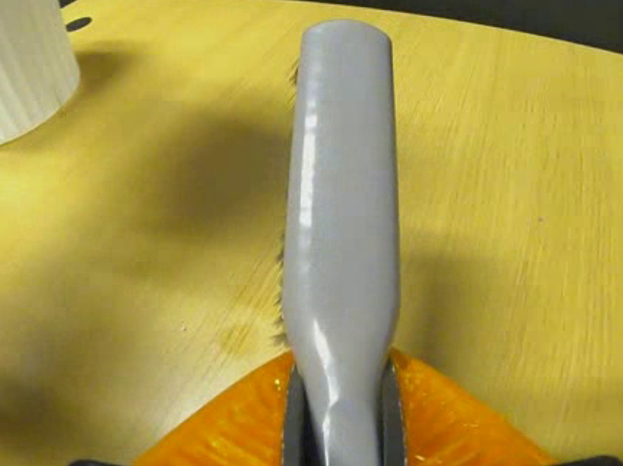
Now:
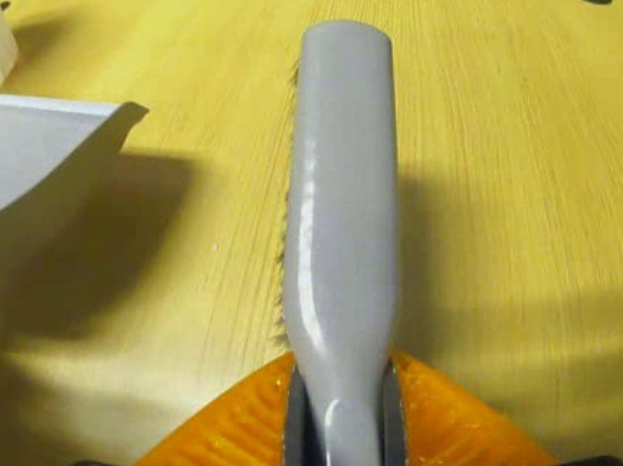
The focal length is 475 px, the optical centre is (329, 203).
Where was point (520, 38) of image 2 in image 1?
[547, 164]
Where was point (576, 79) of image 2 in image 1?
[588, 226]
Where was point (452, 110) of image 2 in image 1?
[431, 246]
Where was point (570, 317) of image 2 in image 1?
out of view
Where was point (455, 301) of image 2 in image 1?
hidden
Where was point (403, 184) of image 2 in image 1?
hidden
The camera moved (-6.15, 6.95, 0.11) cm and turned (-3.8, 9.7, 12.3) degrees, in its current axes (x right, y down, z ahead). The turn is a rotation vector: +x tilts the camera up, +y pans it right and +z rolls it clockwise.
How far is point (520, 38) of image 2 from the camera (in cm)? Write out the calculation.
In image 1: (547, 164)
Lens distortion: too large to triangulate
Estimated depth ≈ 34.3 cm
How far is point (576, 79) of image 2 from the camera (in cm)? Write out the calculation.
In image 1: (588, 226)
Lens distortion: too large to triangulate
Estimated depth ≈ 30.8 cm
